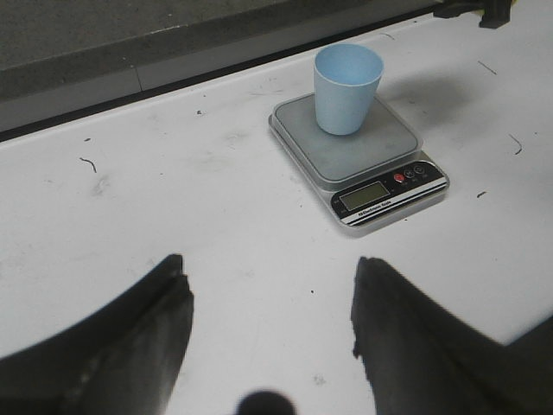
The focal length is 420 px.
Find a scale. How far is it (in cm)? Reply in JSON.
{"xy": [371, 175], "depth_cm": 48.0}
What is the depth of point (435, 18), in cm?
74.6
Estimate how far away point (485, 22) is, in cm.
40.7
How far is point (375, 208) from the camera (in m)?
0.457
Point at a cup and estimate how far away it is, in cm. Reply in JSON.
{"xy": [348, 69], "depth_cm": 49.0}
